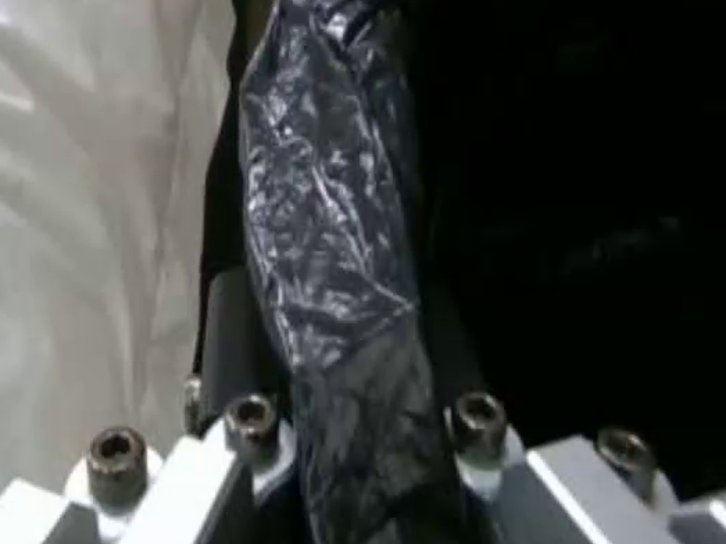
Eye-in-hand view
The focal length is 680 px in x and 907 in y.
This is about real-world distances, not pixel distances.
Measure the spot at pixel (x=332, y=183) to the spot at pixel (x=289, y=132), straight line. -> My estimate is 12 millimetres.
which one is more distant the spot at pixel (x=163, y=315) or the spot at pixel (x=489, y=423) -> The spot at pixel (x=163, y=315), by depth.
In three-dimensional space, how far apart are the spot at pixel (x=163, y=315) and the spot at pixel (x=163, y=505)? -> It's about 339 millimetres.
depth of the spot at pixel (x=281, y=485) -> The camera is 94 millimetres from the spot at pixel (x=281, y=485).
What distance separates the spot at pixel (x=489, y=423) from the spot at pixel (x=490, y=501)? -> Best guess: 8 millimetres.
Check which of the spot at pixel (x=332, y=183) and the spot at pixel (x=163, y=505) is farther from the camera. -> Farther: the spot at pixel (x=332, y=183)
Has the spot at pixel (x=490, y=501) got more than 75 millimetres of space between it and the camera? True or false? -> True.
